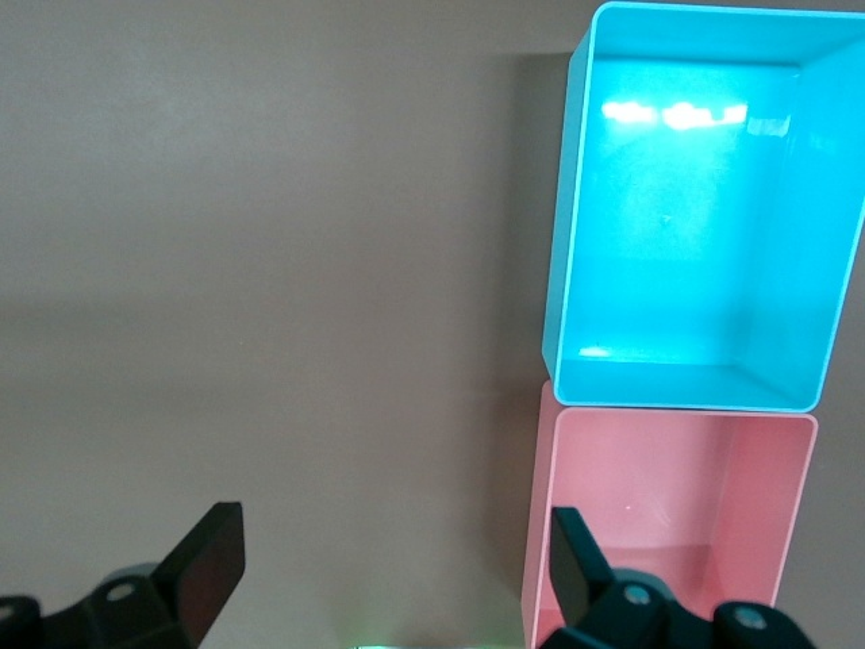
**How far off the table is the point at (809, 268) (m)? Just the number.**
0.063

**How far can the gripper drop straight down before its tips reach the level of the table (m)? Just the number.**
0.385

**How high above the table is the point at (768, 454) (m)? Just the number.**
0.048

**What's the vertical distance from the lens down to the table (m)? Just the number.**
0.528

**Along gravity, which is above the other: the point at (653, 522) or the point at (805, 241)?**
point at (805, 241)

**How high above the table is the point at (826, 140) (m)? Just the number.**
0.049

